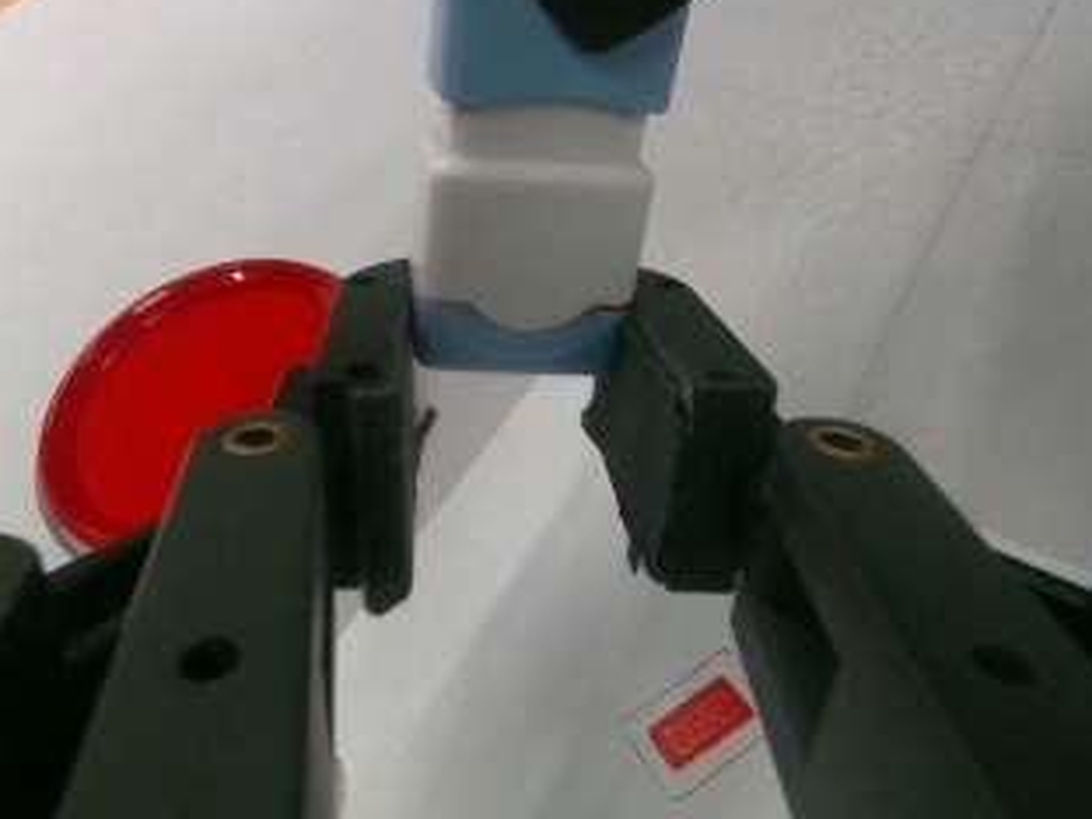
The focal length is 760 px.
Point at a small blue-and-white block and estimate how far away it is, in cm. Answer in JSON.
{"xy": [537, 204], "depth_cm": 9.4}
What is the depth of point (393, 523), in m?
0.078
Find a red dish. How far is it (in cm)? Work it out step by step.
Position in the image: (173, 390)
Opposite edges: (51, 501), (288, 264)
Size in the image = √((288 − 51)² + (501 − 264)²) = 335 px
Real size ≈ 7.0 cm
Distance = focal length × real size ÷ size in the image = 760 × 7.0 ÷ 335 = 15.9 cm
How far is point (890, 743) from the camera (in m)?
0.050
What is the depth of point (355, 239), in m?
0.198
